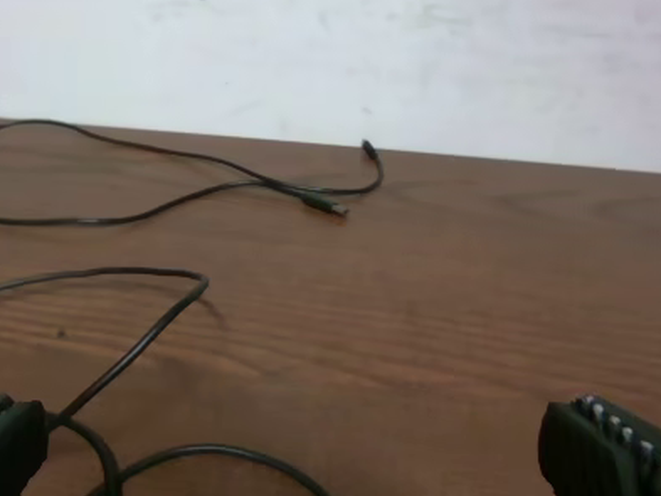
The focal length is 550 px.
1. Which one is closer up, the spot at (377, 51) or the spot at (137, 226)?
the spot at (137, 226)
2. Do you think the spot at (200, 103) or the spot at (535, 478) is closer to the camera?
the spot at (535, 478)
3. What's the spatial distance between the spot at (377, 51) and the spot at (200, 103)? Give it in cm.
approx. 19.9 cm
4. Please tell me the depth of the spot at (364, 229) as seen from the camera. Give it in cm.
approx. 47.1 cm
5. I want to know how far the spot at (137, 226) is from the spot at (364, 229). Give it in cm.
approx. 19.1 cm
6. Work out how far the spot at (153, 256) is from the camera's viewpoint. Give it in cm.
approx. 41.1 cm
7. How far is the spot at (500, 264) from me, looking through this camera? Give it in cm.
approx. 44.4 cm
